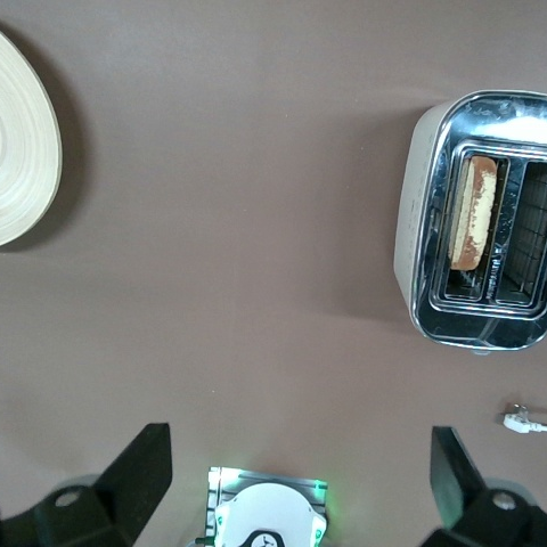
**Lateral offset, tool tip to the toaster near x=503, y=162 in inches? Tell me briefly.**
6.8 inches to the right, approximately.

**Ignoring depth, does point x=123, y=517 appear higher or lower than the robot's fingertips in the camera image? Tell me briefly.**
Point x=123, y=517 is lower in the camera image.

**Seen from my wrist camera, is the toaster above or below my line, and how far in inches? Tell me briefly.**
Moving 5.3 inches up aligns it.

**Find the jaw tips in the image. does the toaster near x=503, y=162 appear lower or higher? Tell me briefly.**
In the image, the toaster near x=503, y=162 appears higher than the jaw tips.

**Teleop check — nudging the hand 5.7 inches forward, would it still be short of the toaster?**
yes

